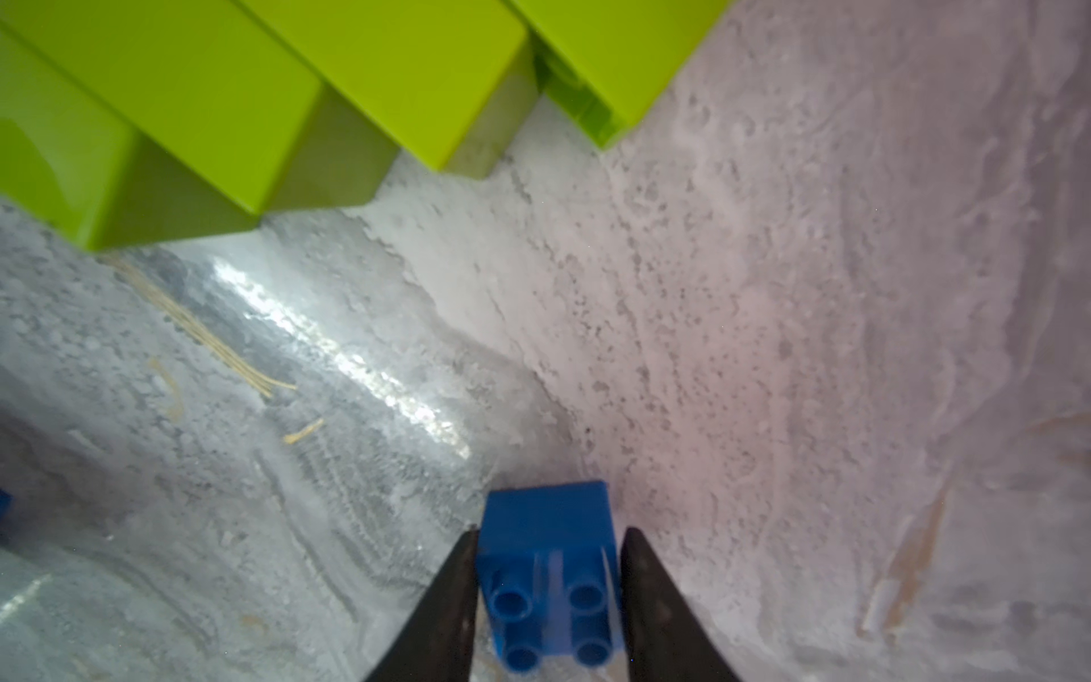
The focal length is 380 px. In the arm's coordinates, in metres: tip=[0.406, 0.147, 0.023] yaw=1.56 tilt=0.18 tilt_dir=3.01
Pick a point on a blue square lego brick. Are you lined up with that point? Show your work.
Blue square lego brick: at (547, 548)
Where the gripper would land: (548, 551)
Error right in the picture ≈ -0.001 m
Error up in the picture ≈ 0.010 m
Picture right, in the arm's axes = (cos(yaw), sin(yaw)) = (cos(1.56), sin(1.56)) = (0.011, 1.000)
Picture up, in the arm's axes = (-sin(yaw), cos(yaw)) = (-1.000, 0.011)
Move = error right × picture right + error up × picture up = -0.001 × (0.011, 1.000) + 0.010 × (-1.000, 0.011) = (-0.010, -0.001) m
New position = tip + move = (0.406, 0.147) + (-0.010, -0.001) = (0.396, 0.146) m
Distance to move = √((-0.010)² + (-0.001)²) = 0.010 m
Lined up (within 0.02 m)? 0.010 < 0.02, so yes
